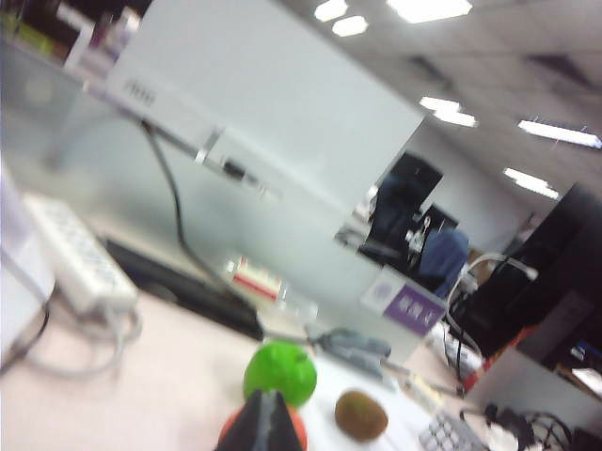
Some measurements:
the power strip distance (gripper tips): 389 mm
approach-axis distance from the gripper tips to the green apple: 265 mm
